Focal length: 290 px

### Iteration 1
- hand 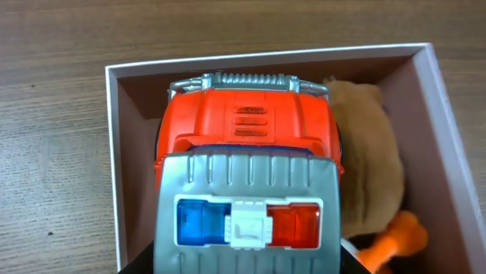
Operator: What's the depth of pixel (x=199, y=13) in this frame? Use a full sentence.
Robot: The photo places pixel (x=199, y=13) at a depth of 27.3 cm.
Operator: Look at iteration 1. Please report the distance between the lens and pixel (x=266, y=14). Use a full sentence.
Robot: Looking through the camera, pixel (x=266, y=14) is about 28.0 cm away.
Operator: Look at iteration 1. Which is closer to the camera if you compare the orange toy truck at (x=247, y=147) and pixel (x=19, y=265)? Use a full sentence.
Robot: Out of the orange toy truck at (x=247, y=147) and pixel (x=19, y=265), closest to the camera is the orange toy truck at (x=247, y=147).

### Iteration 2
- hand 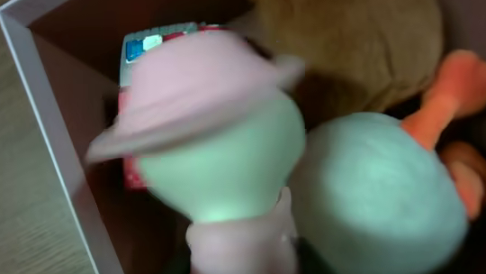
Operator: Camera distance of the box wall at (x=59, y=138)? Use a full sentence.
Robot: The distance between the lens and the box wall at (x=59, y=138) is 12.0 cm.
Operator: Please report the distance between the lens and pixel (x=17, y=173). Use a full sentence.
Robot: Pixel (x=17, y=173) is at a depth of 21.9 cm.
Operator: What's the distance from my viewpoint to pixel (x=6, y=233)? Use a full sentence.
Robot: Relative to the camera, pixel (x=6, y=233) sits at a depth of 21.3 cm.
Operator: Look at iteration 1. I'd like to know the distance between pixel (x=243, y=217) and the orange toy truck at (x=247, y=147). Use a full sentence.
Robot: distance from pixel (x=243, y=217) to the orange toy truck at (x=247, y=147) is roughly 1.8 cm

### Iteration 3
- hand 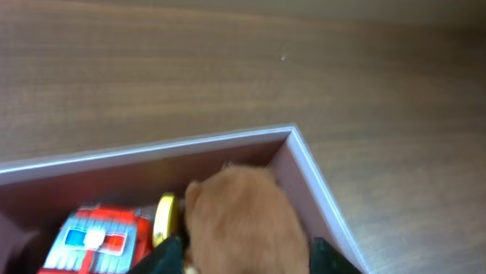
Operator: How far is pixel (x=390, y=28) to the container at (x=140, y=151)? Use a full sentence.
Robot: The distance of pixel (x=390, y=28) from the container at (x=140, y=151) is about 55.5 cm.
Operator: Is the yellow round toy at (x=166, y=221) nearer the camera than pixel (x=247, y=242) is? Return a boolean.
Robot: False
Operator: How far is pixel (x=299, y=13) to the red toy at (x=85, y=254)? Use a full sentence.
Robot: Taking depth into account, pixel (x=299, y=13) and the red toy at (x=85, y=254) are 45.3 cm apart.
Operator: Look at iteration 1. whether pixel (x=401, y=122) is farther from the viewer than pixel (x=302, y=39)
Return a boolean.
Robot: False
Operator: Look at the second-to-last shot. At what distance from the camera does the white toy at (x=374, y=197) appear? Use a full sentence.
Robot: The camera sees the white toy at (x=374, y=197) at a depth of 10.4 cm.
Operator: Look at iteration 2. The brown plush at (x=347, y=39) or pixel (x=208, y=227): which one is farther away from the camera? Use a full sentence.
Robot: Between pixel (x=208, y=227) and the brown plush at (x=347, y=39), the one that lies farther from the camera is the brown plush at (x=347, y=39).
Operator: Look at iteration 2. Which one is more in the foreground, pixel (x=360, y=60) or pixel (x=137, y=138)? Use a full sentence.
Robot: Between pixel (x=137, y=138) and pixel (x=360, y=60), the nearer to the camera turns out to be pixel (x=137, y=138).
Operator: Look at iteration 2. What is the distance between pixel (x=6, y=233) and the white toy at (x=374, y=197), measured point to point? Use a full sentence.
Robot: The Euclidean distance from pixel (x=6, y=233) to the white toy at (x=374, y=197) measures 25.1 cm.
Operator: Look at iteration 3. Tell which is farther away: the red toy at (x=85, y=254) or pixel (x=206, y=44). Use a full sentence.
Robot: Ranking the red toy at (x=85, y=254) and pixel (x=206, y=44) by depth, the farther comes out as pixel (x=206, y=44).
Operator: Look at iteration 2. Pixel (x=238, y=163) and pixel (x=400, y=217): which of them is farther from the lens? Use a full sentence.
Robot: Of pixel (x=238, y=163) and pixel (x=400, y=217), the one sitting further away is pixel (x=400, y=217).
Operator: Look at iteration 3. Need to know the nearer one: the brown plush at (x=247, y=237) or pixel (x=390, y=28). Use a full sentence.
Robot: For the brown plush at (x=247, y=237) versus pixel (x=390, y=28), closer to the camera is the brown plush at (x=247, y=237).
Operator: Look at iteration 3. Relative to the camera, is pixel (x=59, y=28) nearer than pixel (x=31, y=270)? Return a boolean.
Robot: False
